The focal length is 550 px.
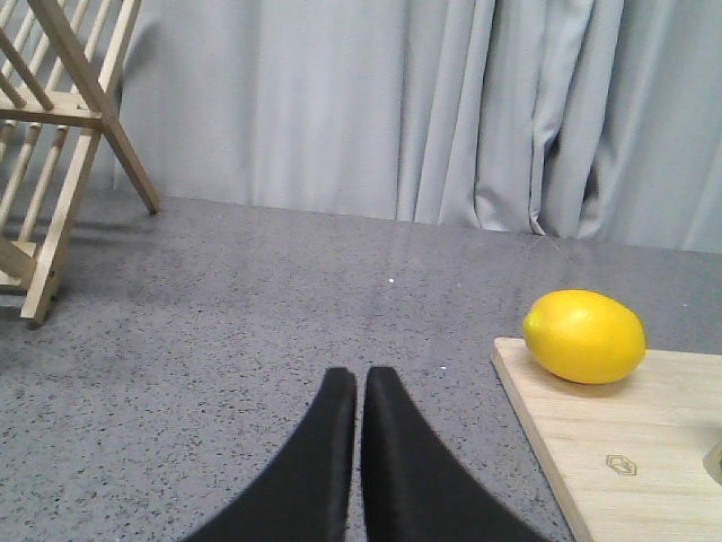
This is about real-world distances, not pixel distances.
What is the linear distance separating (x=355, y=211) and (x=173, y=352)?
1.297 feet

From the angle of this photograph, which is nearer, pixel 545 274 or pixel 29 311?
pixel 29 311

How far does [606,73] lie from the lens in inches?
26.67

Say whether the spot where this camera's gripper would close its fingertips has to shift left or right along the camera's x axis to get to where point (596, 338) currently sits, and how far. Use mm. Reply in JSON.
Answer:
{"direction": "right", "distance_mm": 154}

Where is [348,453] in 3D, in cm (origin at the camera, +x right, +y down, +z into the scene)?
(-0.2, 3.1, 8.5)

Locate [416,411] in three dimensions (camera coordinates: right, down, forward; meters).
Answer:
(0.009, 0.028, 0.096)

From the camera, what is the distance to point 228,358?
41.2cm

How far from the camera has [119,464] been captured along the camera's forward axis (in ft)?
1.01

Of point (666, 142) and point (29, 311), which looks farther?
point (666, 142)

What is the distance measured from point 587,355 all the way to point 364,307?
207 millimetres

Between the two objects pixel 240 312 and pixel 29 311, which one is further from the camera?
pixel 240 312

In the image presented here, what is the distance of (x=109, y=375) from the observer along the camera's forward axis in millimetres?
379

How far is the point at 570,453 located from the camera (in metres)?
0.33

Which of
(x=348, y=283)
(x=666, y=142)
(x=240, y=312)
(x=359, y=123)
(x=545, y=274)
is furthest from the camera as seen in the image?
(x=666, y=142)

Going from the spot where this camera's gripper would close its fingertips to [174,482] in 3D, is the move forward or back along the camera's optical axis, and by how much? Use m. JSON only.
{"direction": "forward", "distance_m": 0.184}

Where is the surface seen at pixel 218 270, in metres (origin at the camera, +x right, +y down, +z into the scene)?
(-0.142, 0.022, 0.551)

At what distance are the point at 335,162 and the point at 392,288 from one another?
24.3 cm

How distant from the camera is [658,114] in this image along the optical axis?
750 mm

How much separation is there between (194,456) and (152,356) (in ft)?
0.36

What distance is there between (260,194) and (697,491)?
59.3 centimetres

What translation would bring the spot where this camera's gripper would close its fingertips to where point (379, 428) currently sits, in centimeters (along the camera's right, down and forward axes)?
(0.3, -0.4, -2.7)

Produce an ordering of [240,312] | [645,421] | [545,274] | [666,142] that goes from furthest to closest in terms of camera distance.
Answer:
[666,142]
[545,274]
[240,312]
[645,421]

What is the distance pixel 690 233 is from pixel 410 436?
83.2 cm

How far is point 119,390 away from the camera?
365 mm

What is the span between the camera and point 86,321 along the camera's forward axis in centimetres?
43.9

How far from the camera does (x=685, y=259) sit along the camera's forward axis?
748 mm

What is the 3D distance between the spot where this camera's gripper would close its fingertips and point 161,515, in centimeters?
21.6
